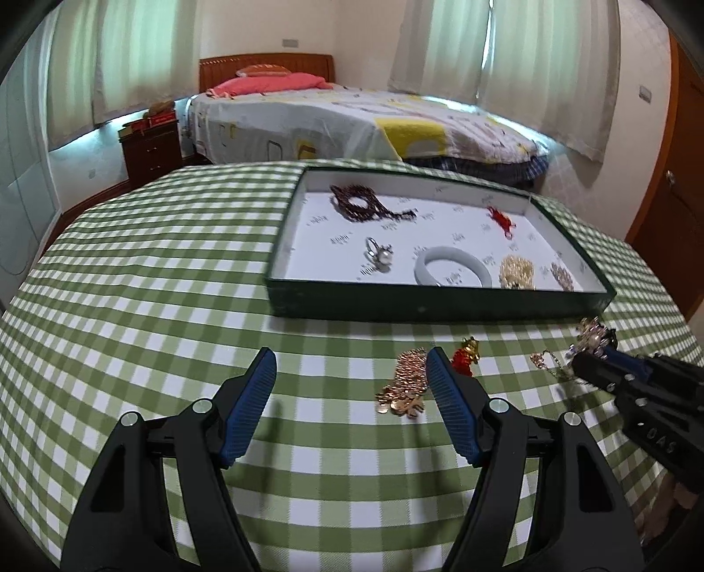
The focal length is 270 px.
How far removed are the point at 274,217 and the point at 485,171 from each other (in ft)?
2.734

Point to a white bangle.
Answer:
(453, 266)

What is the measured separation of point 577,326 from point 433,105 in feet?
4.883

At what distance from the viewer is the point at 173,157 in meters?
1.519

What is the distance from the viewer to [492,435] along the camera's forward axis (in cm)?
6.1

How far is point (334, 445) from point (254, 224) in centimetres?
22.7

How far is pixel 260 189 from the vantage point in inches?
13.16

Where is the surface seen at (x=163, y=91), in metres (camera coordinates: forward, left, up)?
(1.299, 1.461, 1.487)

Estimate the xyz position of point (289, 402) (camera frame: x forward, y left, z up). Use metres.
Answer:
(0.138, 0.035, -0.066)

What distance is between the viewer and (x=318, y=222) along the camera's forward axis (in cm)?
27.4

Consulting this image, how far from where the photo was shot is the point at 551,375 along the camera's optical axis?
0.155 m

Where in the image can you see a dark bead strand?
(365, 204)

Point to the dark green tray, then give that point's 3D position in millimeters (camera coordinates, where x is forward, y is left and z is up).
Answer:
[440,306], at (175, -59, -15)

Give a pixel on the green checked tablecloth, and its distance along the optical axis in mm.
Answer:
[154, 281], 195 mm

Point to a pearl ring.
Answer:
[379,255]

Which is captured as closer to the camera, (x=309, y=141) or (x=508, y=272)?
(x=508, y=272)

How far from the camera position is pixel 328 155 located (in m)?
0.582

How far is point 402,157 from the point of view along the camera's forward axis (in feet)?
1.737

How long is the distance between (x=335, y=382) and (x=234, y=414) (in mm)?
86

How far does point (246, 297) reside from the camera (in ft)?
0.632

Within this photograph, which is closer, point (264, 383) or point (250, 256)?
point (264, 383)

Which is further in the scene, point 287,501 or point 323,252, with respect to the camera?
point 323,252
